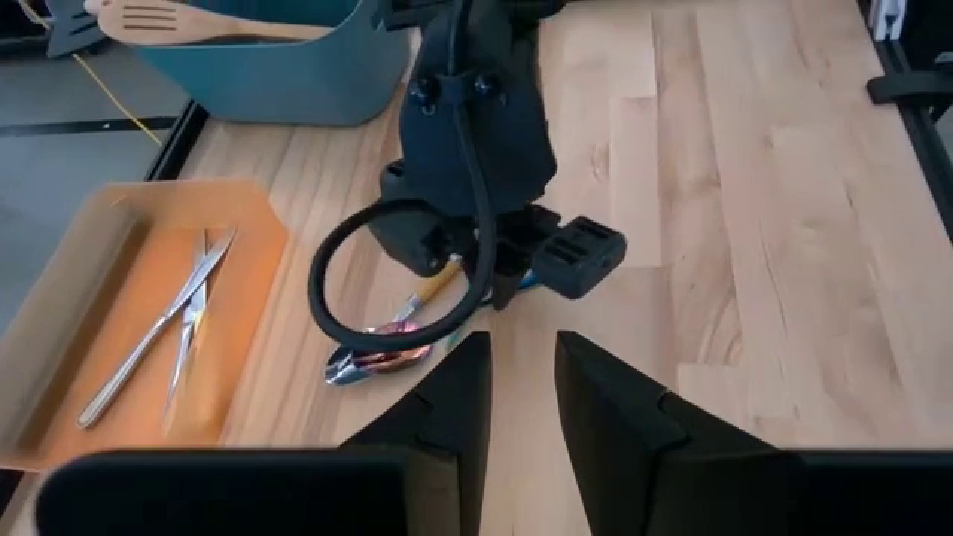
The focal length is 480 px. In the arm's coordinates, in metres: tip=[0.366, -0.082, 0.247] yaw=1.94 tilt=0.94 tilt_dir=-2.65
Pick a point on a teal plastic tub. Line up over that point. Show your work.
Teal plastic tub: at (322, 81)
Where the gripper would land: (561, 507)
Error right in the picture ≈ -0.194 m
Error up in the picture ≈ 0.367 m
Picture right, in the arm's axes = (cos(yaw), sin(yaw)) = (cos(1.94), sin(1.94)) = (-0.361, 0.933)
Picture up, in the arm's axes = (-sin(yaw), cos(yaw)) = (-0.933, -0.361)
Move = error right · picture right + error up · picture up = -0.194 · (-0.361, 0.933) + 0.367 · (-0.933, -0.361) = (-0.272, -0.313) m
New position = tip + move = (0.366, -0.082) + (-0.272, -0.313) = (0.094, -0.395) m
Distance to move = √((-0.272)² + (-0.313)²) = 0.415 m
Already lined up (within 0.02 m)? 0.415 ≥ 0.02, so no
